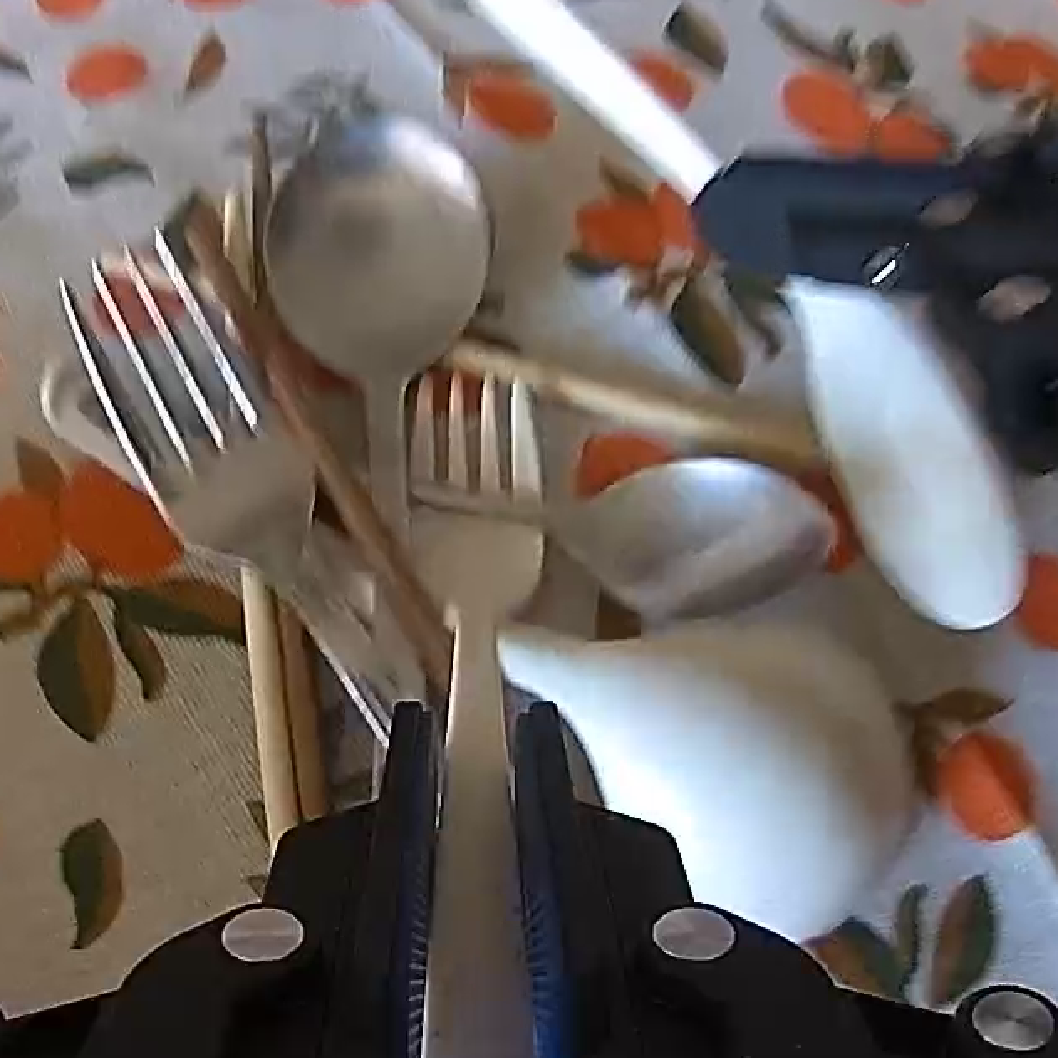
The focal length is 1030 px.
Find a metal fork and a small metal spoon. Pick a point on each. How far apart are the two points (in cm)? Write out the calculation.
Metal fork: at (223, 468), depth ≈ 17.3 cm
Small metal spoon: at (381, 212), depth ≈ 19.5 cm
Difference in the image plane ≈ 5.6 cm
Depth difference = 19.5 - 17.3 = 2.2 cm
Straight-line distance = √(difference in the image plane² + depth difference²) = √(5.6² + 2.2²) = 6.0 cm
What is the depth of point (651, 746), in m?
0.15
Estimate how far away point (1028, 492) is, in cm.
19.7
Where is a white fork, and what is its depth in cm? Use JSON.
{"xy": [475, 483], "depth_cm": 19.0}
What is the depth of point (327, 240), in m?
0.19
